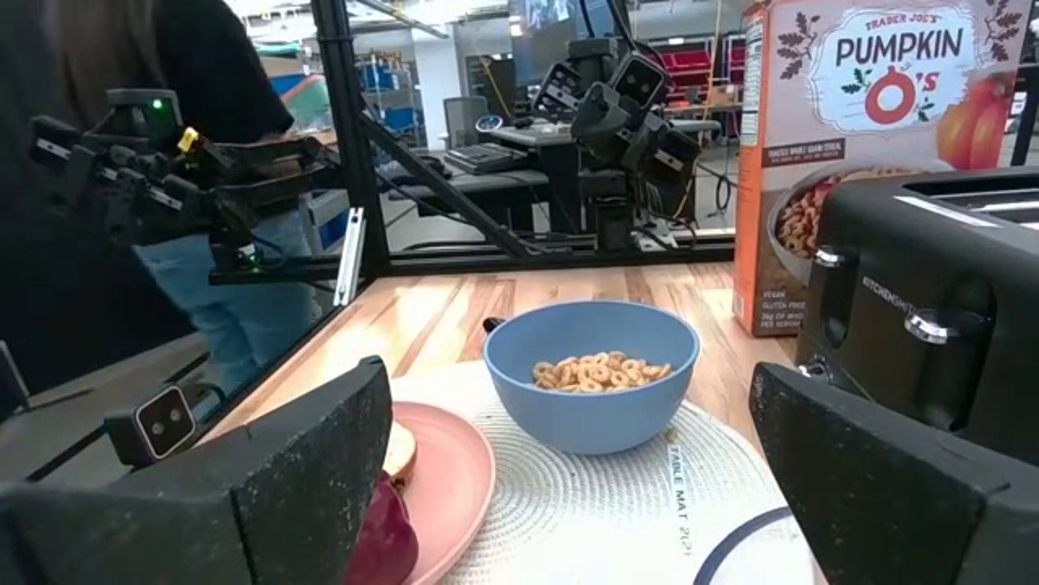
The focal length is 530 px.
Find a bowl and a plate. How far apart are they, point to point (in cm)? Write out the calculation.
Bowl: pixel (582, 423), depth ≈ 31.7 cm
Plate: pixel (448, 489), depth ≈ 33.2 cm
Offset across the image ≈ 9.5 cm
Depth offset = 33.2 - 31.7 = 1.5 cm
Straight-line distance = √(offset across the image² + depth offset²) = √(9.5² + 1.5²) = 9.6 cm
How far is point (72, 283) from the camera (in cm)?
230.5
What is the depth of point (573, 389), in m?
0.378
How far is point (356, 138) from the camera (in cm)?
73.0
